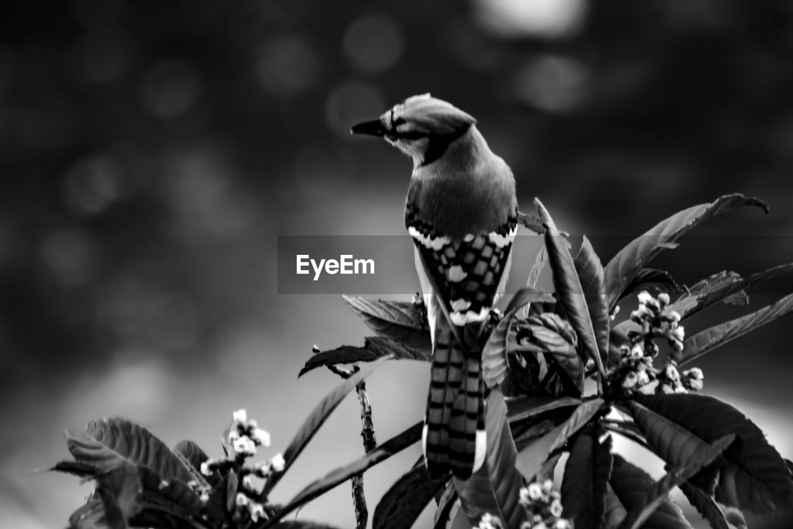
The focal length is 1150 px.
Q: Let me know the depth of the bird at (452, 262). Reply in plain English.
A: From the lens, the bird at (452, 262) is about 75.7 centimeters away.
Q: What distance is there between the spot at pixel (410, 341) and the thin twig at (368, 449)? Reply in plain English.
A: The spot at pixel (410, 341) and the thin twig at (368, 449) sit about 7.7 centimeters from each other.
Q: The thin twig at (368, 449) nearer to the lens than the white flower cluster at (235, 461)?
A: nope
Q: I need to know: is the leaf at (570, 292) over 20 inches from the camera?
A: yep
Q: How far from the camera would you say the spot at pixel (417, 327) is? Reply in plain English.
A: Along the camera's viewing axis, the spot at pixel (417, 327) is 77.0 centimeters out.
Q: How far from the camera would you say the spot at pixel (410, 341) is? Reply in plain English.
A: The distance between the lens and the spot at pixel (410, 341) is 76.1 centimeters.
